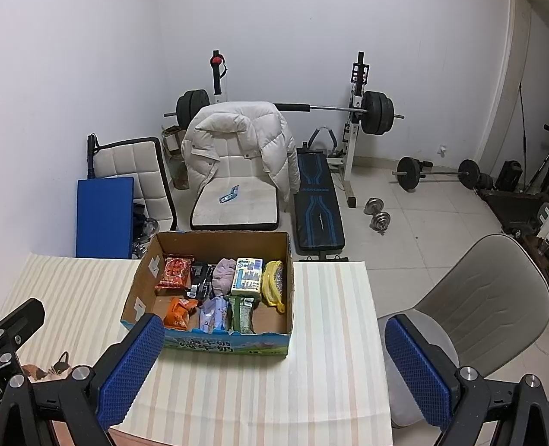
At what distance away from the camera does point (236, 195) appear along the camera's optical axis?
4.150 ft

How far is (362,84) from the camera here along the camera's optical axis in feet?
4.752

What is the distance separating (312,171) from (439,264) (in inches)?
40.64

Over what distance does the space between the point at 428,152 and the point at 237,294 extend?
2.211m

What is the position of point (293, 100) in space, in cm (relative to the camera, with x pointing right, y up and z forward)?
(13.2, 88.5, 179.6)

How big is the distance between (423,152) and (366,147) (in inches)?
21.67

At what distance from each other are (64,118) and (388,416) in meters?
1.360

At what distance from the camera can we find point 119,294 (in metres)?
0.556

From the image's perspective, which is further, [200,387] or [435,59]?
[435,59]

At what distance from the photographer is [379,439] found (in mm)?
336

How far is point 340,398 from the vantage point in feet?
1.319

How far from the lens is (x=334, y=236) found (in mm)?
1462

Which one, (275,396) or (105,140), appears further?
(105,140)

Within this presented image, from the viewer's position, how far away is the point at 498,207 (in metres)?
1.744

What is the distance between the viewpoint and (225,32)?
4.747 feet

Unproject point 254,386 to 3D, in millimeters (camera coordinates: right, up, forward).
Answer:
(-37, -297, 422)

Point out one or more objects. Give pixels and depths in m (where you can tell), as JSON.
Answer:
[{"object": "grey chair", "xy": [479, 292], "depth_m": 0.590}, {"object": "small cat-shaped toy", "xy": [53, 370]}, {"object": "open cardboard box", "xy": [138, 292], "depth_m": 0.481}]

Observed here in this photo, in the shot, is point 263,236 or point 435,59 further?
point 435,59
